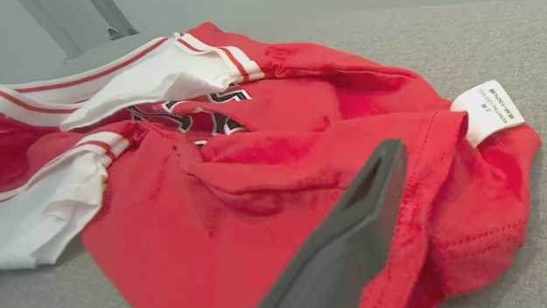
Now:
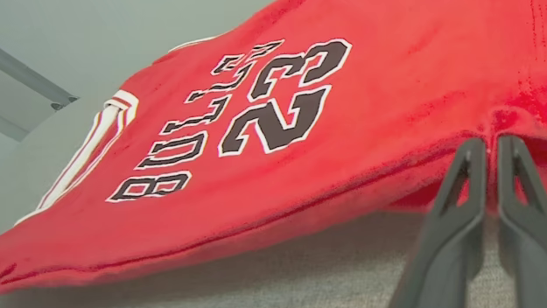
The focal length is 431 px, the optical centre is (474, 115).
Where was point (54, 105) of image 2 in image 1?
[111, 31]
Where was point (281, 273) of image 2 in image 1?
hidden
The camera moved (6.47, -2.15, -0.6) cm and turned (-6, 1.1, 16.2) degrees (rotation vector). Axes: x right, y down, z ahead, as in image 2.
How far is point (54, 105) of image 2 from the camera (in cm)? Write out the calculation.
Match in image 1: (111, 31)
Lens distortion: too large to triangulate
Depth by eye ≈ 92.2 cm
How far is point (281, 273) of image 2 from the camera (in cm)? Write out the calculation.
Match in image 1: hidden, so can't triangulate
Depth by eye ≈ 18.1 cm
